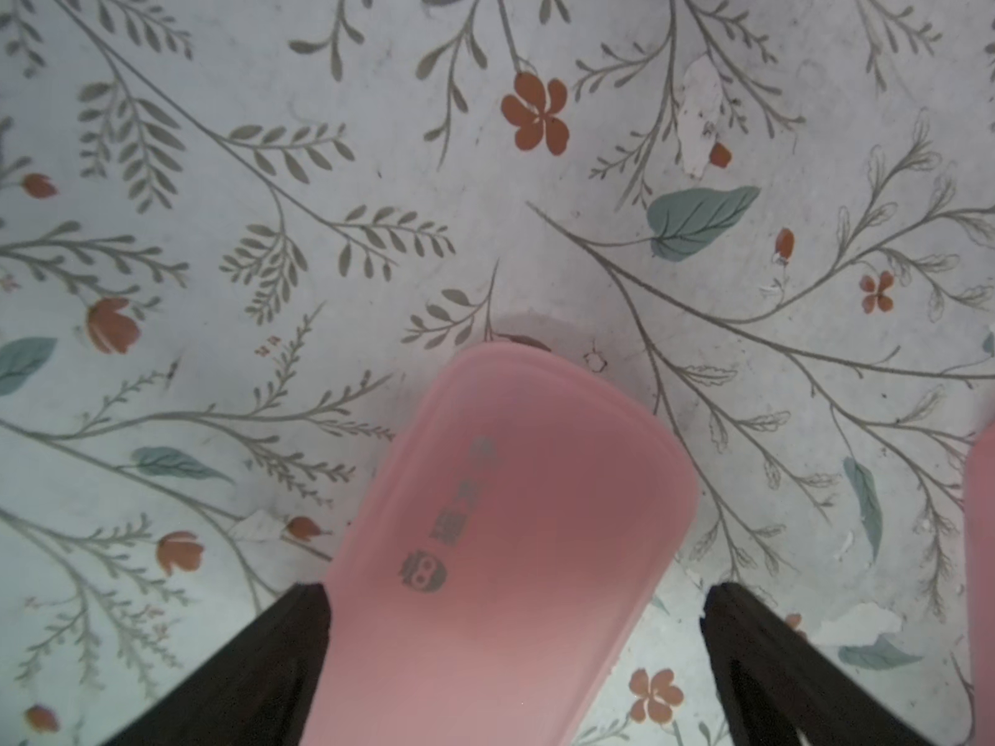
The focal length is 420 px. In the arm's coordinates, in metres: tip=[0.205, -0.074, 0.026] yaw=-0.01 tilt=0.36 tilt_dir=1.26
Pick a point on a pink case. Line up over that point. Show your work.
Pink case: pixel (517, 532)
Going straight down, the gripper lands at: (521, 555)
Offset right in the picture ≈ -0.001 m
Offset up in the picture ≈ 0.006 m
Picture right, in the arm's axes = (cos(yaw), sin(yaw)) = (cos(-0.01), sin(-0.01)) = (1.000, -0.010)
Picture up, in the arm's axes = (-sin(yaw), cos(yaw)) = (0.010, 1.000)
Move = offset right × picture right + offset up × picture up = -0.001 × (1.000, -0.010) + 0.006 × (0.010, 1.000) = (-0.001, 0.006) m
Target = tip + move = (0.205, -0.074) + (-0.001, 0.006) = (0.204, -0.068) m
Length of the move = √((-0.001)² + 0.006²) = 0.006 m
Lined up to begin with (within 0.02 m)? 0.006 < 0.02, so yes
